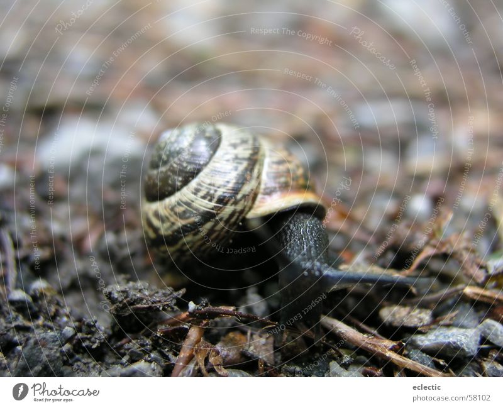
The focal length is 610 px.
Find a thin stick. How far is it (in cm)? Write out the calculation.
Position in the image: (376, 347)
Endpoints: (321, 320), (449, 376)
Span in the image = √((449 - 321)² + (376 - 320)²) = 140 px
Actual span ≈ 1.5 cm
Distance = focal length · actual span / span in the image = 610 · 1.5 / 140 = 6.5 cm
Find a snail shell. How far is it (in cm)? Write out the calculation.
Position in the image: (217, 187)
Endpoints: (142, 209), (303, 166)
Span in the image = √((303 - 142)² + (209 - 166)²) = 167 px
Actual span ≈ 2.0 cm
Distance = focal length · actual span / span in the image = 610 · 2.0 / 167 = 7.3 cm
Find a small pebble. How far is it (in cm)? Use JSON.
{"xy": [447, 342], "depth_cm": 6.4}
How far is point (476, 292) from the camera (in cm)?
6.8
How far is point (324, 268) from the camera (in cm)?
6.8
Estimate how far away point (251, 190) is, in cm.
7.3
